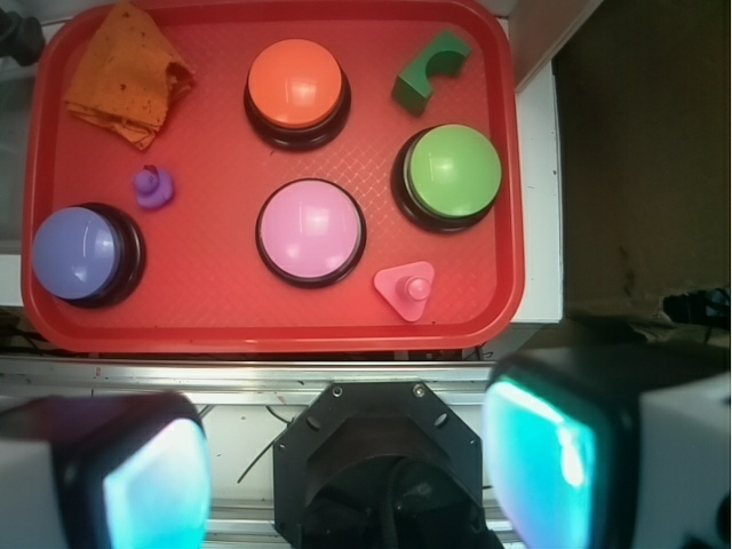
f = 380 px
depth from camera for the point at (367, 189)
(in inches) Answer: about 11.9 in
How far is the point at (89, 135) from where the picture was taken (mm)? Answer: about 299 mm
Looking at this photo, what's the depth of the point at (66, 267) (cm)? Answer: about 25.9 cm
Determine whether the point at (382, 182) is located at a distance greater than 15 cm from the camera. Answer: yes
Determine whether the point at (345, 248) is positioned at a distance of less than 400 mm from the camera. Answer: yes
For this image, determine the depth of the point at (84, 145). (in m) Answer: about 0.298 m
